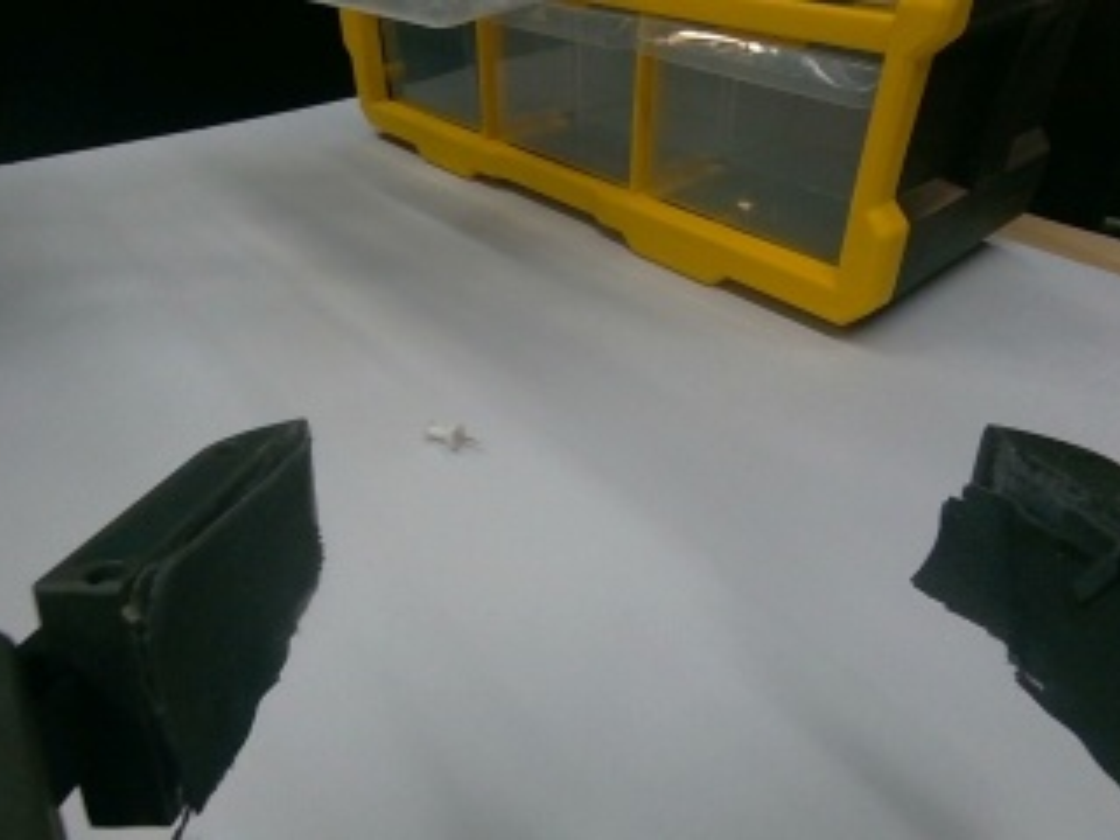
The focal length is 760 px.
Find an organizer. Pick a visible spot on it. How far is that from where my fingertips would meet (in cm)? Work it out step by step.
Where the fingertips would meet: at (618, 463), depth ≈ 11.2 cm
Organizer: at (799, 145), depth ≈ 30.1 cm
Forward = object depth - fingertip depth = 30.1 - 11.2 = 18.9 cm
Right of the fingertips ≈ 8.7 cm
Down from the fingertips ≈ -11.5 cm
Distance = √(forward² + right² + down²) = √(18.9² + 8.7² + (-11.5)²) = 23.8 cm
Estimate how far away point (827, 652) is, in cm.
19.5
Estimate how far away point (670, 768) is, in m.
0.172
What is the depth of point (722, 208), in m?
0.343
